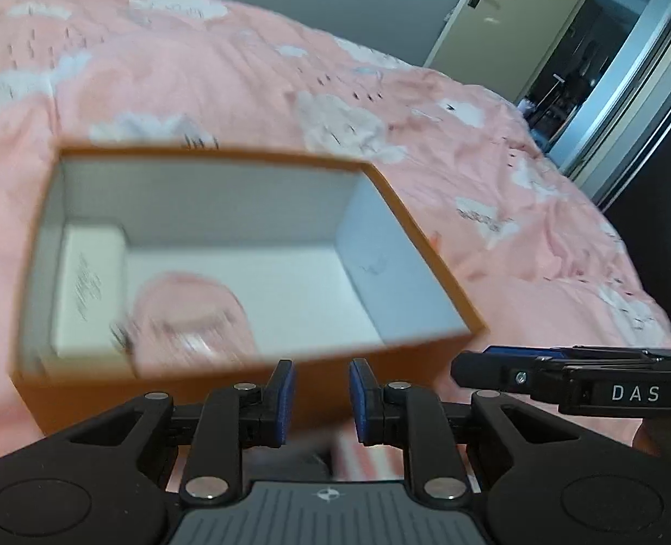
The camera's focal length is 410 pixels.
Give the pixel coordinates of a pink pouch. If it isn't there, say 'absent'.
column 196, row 329
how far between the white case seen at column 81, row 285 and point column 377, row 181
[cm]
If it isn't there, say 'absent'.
29.2 centimeters.
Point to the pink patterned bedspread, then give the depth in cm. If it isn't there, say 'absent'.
column 217, row 73, 47.5 centimeters
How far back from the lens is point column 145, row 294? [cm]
27.2 centimeters.
